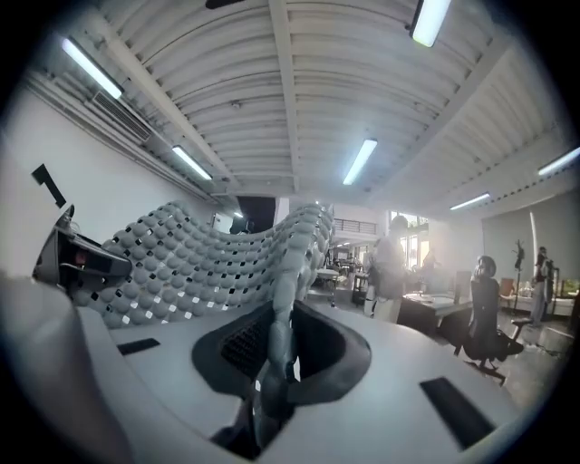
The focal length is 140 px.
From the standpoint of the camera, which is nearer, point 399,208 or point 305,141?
point 305,141

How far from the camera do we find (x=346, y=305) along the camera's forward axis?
2.85 meters

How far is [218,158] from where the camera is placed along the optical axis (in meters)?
2.45

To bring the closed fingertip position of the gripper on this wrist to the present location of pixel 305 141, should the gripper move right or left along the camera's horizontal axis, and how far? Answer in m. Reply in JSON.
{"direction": "right", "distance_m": 0.285}

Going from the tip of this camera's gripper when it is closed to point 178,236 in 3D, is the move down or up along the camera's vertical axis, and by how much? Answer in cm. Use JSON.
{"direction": "up", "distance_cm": 4.9}

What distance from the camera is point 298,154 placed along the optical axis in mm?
2256

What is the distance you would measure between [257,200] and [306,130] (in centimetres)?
285.0

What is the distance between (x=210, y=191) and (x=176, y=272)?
4459 mm

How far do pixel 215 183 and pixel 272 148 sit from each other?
2.19 meters

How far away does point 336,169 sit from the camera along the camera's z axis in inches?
98.59

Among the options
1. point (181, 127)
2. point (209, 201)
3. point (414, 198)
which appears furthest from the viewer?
point (209, 201)

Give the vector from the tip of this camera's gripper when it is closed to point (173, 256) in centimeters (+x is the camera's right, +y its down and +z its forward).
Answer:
(-20.5, -1.2, 10.1)

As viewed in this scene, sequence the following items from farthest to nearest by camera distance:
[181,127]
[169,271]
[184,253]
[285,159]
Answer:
[285,159] → [181,127] → [184,253] → [169,271]

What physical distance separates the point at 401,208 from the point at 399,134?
2.65 m

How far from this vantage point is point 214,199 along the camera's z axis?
4.15 metres

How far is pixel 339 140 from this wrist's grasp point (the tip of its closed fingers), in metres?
2.38

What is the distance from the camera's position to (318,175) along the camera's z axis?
2.82m

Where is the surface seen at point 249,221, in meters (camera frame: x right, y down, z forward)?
(-1.165, -0.398, 4.014)

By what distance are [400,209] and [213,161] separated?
488.2cm

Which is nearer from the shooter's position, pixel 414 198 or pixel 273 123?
pixel 273 123

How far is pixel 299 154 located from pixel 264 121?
33.68 inches

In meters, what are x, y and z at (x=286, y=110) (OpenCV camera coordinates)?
(-0.019, -1.477, 1.289)

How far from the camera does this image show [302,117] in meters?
1.49

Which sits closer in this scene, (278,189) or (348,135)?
(348,135)

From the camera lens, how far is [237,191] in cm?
370.9

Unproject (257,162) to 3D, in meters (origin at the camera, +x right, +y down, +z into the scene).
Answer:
(-0.634, -1.497, 2.610)

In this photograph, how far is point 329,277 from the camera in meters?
3.19
